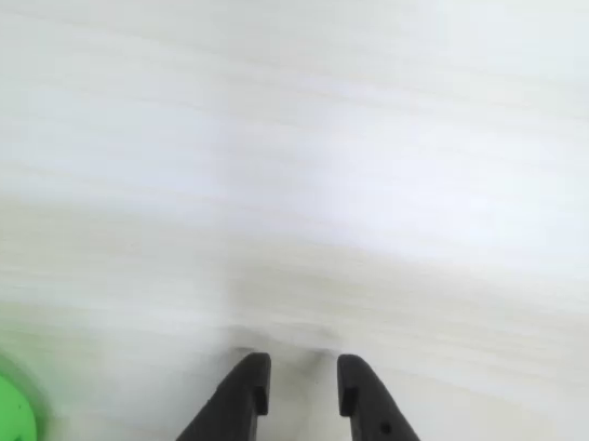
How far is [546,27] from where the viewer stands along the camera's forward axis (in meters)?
0.14

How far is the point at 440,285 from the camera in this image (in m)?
0.12

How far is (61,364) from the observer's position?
11.3 centimetres

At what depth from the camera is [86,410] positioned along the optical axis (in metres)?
0.11

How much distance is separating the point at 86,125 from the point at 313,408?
0.393 ft

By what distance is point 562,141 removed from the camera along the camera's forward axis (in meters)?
0.13

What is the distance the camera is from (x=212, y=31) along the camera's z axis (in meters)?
0.13

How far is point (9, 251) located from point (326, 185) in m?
0.10

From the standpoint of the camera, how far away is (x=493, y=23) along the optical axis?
0.13 meters

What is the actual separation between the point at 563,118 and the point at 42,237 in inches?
6.83

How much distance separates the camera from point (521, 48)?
134 millimetres

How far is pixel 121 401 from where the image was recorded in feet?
0.38

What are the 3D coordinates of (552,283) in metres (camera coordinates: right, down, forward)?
(0.085, 0.021, 0.129)

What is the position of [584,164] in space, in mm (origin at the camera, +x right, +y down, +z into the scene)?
(95, -18, 133)

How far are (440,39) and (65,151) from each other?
12.6cm

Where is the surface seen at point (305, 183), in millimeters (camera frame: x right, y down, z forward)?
(3, -12, 123)

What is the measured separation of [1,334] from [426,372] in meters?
0.14

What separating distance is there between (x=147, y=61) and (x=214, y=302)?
81 mm
